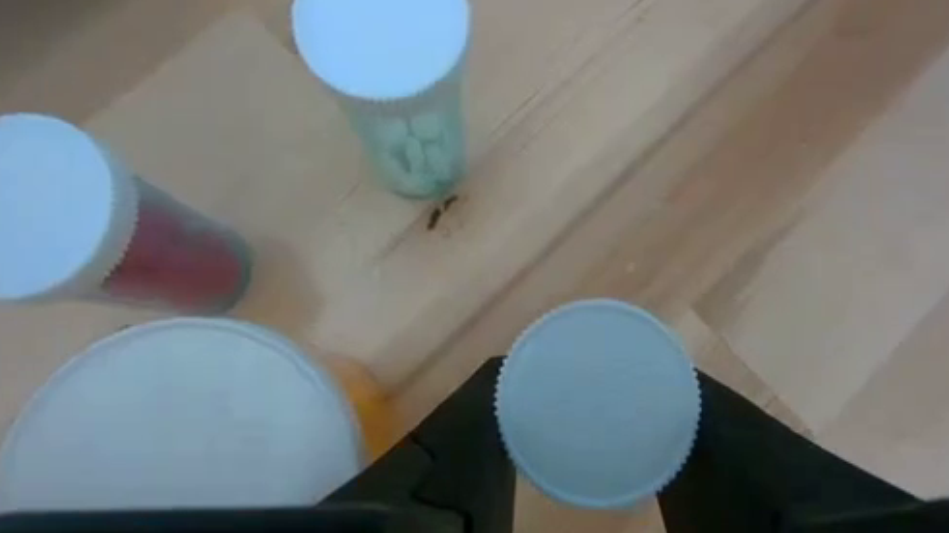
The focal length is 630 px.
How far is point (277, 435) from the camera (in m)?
0.075
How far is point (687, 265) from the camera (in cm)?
15.1
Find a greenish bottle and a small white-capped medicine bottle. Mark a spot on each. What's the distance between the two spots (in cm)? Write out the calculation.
Greenish bottle: pixel (387, 39), depth ~ 8.9 cm
Small white-capped medicine bottle: pixel (598, 402), depth ~ 7.9 cm
Gap in the image plane ~ 5.8 cm
Depth gap = 8.9 - 7.9 = 1.0 cm
Straight-line distance = sqrt(gap in the image plane**2 + depth gap**2) = sqrt(5.8**2 + 1.0**2) = 5.9 cm
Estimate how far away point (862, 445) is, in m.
0.147
